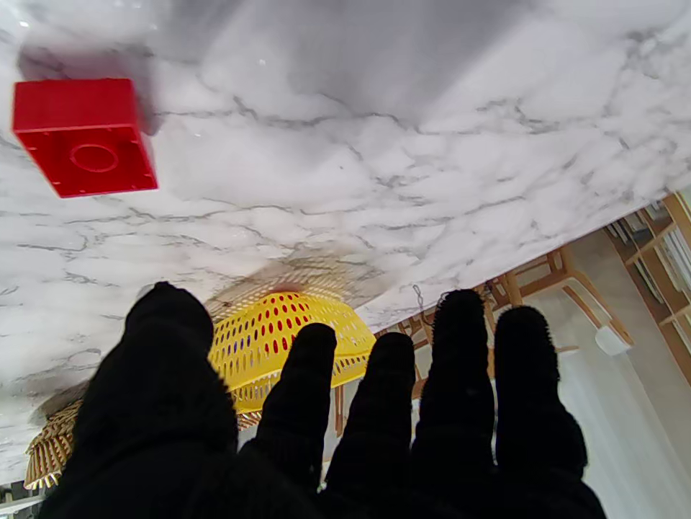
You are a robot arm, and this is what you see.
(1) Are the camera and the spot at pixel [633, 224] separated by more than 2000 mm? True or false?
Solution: false
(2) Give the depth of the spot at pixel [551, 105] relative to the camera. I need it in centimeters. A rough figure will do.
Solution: 21 cm
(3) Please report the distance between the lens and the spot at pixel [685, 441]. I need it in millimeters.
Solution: 561 mm
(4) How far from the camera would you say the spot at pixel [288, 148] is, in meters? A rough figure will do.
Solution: 0.18 m
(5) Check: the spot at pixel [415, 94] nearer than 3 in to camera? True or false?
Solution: false
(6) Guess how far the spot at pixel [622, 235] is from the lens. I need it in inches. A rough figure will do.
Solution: 27 in
